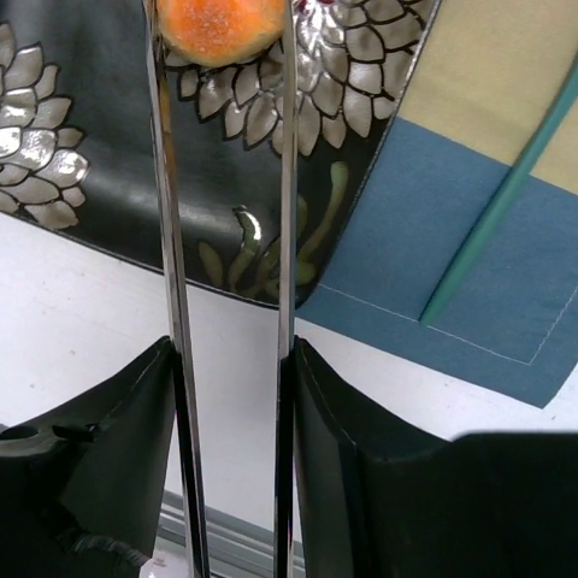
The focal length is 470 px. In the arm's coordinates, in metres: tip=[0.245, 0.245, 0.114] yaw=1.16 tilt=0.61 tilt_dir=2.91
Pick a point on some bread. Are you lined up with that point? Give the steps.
Bread: pixel (214, 33)
Going straight down, the gripper lands at: (262, 284)
Offset right in the image ≈ -0.015 m
Offset up in the image ≈ 0.102 m
Image right, in the arm's axes = (cos(yaw), sin(yaw)) = (cos(1.16), sin(1.16)) = (0.399, 0.917)
Image up, in the arm's axes = (-sin(yaw), cos(yaw)) = (-0.917, 0.399)
Move = offset right * image right + offset up * image up = -0.015 * (0.399, 0.917) + 0.102 * (-0.917, 0.399) = (-0.100, 0.027) m
New position = tip + move = (0.245, 0.245) + (-0.100, 0.027) = (0.145, 0.272) m
Distance to move = sqrt((-0.100)^2 + 0.027^2) = 0.104 m
Lined up (within 0.02 m)? 0.104 >= 0.02, so no
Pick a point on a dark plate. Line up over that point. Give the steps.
Dark plate: pixel (41, 114)
Going straight down, the gripper lands at: (262, 284)
Offset right in the image ≈ -0.107 m
Offset up in the image ≈ 0.077 m
Image right, in the arm's axes = (cos(yaw), sin(yaw)) = (cos(1.16), sin(1.16)) = (0.399, 0.917)
Image up, in the arm's axes = (-sin(yaw), cos(yaw)) = (-0.917, 0.399)
Move = offset right * image right + offset up * image up = -0.107 * (0.399, 0.917) + 0.077 * (-0.917, 0.399) = (-0.113, -0.067) m
New position = tip + move = (0.245, 0.245) + (-0.113, -0.067) = (0.132, 0.178) m
Distance to move = sqrt((-0.113)^2 + (-0.067)^2) = 0.131 m
Lined up already (within 0.02 m)? 0.131 >= 0.02, so no
